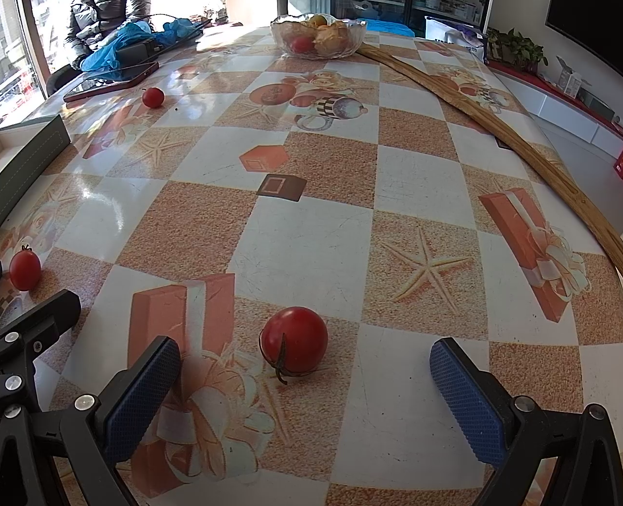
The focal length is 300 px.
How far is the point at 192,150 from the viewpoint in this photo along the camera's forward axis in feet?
0.623

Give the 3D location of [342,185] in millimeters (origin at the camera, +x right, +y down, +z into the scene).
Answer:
(18, -39, 168)

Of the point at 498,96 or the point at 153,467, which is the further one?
the point at 498,96

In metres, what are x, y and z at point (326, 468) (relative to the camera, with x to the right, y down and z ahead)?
(0.006, 0.076, 0.085)

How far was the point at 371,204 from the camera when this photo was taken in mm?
160

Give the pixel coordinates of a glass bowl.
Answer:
(318, 36)

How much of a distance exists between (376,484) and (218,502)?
0.057 metres

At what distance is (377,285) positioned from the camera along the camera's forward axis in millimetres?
131

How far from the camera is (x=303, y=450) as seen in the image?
0.089 m

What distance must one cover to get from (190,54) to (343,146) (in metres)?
0.341

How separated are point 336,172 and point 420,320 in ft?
0.327

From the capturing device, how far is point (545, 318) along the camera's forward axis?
0.118 metres

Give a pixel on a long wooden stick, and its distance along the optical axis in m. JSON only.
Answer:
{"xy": [494, 126], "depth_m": 0.209}

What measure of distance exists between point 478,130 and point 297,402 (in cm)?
25.6

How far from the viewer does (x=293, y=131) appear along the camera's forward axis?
203 mm

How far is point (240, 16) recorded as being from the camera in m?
1.001

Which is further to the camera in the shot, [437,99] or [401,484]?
[437,99]

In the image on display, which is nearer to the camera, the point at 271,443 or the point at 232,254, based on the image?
the point at 271,443

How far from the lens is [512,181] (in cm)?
18.1
